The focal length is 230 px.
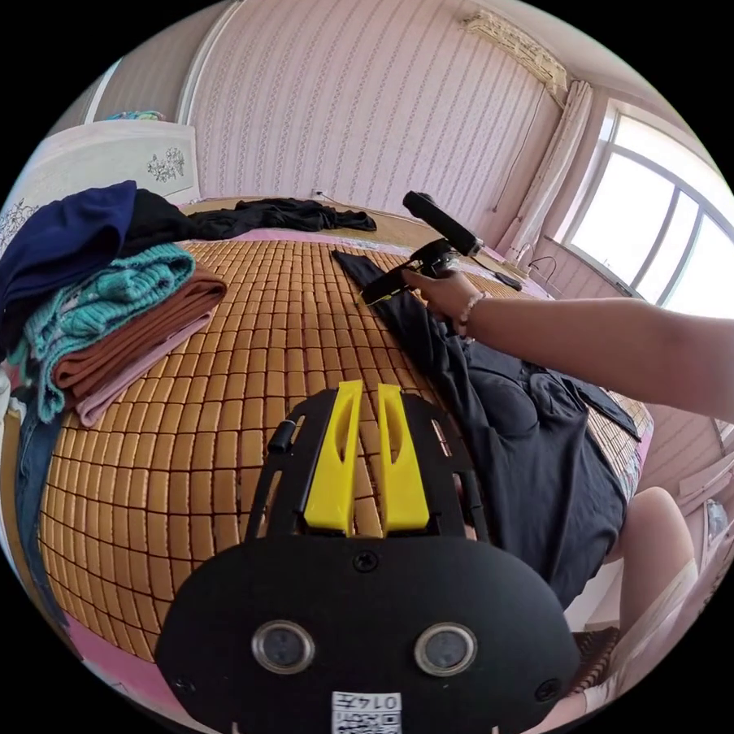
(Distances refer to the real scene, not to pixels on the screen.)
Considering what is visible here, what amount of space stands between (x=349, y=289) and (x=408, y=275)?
21.0 centimetres

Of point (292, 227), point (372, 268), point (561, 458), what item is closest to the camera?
point (561, 458)

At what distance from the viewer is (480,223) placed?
1.922m

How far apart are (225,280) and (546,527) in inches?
29.74

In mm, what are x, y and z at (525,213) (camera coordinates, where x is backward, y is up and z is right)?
(-1709, 1618, 1605)

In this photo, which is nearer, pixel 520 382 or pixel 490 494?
pixel 490 494

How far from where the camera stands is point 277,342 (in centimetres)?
34.6

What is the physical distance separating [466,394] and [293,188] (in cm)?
194.0

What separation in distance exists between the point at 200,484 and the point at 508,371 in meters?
0.564

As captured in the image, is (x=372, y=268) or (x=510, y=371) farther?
(x=372, y=268)

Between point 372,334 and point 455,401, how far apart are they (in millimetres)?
187

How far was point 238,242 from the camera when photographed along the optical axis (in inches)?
24.85

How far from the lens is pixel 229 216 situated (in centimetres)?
66.8

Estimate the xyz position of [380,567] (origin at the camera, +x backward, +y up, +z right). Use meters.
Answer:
(-0.041, -0.047, 0.003)

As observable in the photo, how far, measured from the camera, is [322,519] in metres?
0.058

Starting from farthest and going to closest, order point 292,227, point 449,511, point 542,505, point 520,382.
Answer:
1. point 292,227
2. point 520,382
3. point 542,505
4. point 449,511

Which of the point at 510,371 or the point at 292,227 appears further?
the point at 292,227

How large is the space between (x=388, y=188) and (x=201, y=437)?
6.918 feet

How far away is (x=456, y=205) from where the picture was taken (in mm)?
1762

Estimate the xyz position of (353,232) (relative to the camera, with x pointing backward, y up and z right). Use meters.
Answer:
(-0.955, 0.621, -0.066)

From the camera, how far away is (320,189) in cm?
148.3

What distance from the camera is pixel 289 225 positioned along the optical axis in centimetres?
80.0

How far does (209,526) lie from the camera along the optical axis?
15.4cm
